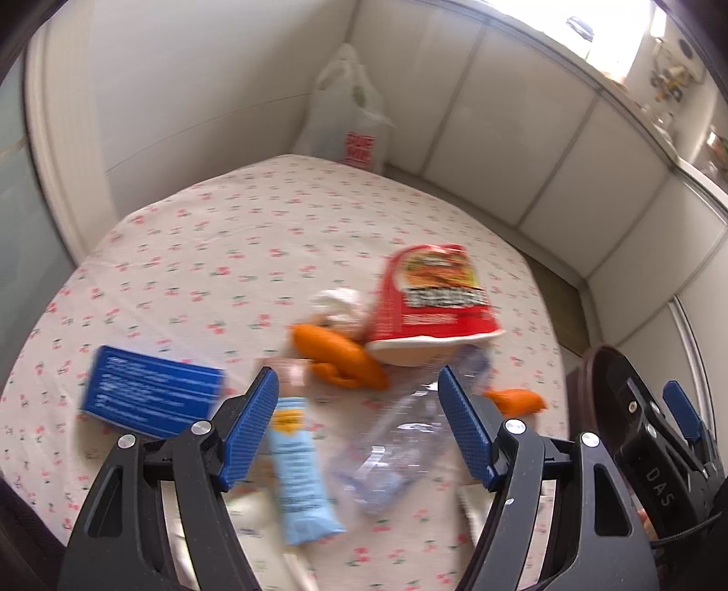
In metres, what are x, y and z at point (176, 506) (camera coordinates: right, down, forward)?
(-0.132, 0.149, 0.129)

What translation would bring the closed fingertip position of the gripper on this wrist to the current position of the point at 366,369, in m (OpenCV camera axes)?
(0.006, 0.019, 0.087)

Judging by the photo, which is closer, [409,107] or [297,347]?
[297,347]

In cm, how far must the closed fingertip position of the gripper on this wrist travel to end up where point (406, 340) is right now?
7.9

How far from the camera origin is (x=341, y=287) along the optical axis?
0.954 ft

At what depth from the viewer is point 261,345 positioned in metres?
0.231

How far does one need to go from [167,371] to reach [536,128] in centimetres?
100.5

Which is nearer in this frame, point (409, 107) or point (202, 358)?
point (202, 358)

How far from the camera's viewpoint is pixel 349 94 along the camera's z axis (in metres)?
0.606

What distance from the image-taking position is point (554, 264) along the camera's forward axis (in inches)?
35.97

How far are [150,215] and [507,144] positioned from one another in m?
0.934

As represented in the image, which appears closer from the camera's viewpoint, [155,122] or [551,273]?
[155,122]

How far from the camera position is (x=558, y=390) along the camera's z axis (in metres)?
0.281

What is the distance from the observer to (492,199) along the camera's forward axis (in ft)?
2.821

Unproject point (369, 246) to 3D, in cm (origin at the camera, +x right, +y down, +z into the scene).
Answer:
(1.4, -6.7, 34.0)

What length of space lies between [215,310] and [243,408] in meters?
0.183

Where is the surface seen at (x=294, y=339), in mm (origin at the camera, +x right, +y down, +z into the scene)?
(-52, 31, 224)

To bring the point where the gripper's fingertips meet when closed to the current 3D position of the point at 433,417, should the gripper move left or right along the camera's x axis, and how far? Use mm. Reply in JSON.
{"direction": "right", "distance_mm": 55}

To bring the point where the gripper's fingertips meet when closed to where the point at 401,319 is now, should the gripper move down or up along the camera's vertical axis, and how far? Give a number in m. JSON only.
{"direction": "up", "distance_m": 0.021}

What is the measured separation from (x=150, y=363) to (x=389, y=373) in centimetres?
19.2

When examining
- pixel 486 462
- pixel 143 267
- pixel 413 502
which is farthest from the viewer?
pixel 143 267

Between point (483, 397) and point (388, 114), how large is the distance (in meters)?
0.948

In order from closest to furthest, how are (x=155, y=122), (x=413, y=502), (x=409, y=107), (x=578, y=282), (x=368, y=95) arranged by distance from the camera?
(x=413, y=502), (x=155, y=122), (x=368, y=95), (x=409, y=107), (x=578, y=282)

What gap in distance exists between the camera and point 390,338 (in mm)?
205

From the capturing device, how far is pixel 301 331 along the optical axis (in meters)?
0.225

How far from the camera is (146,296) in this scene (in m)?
0.221

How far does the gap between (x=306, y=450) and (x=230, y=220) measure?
0.283m
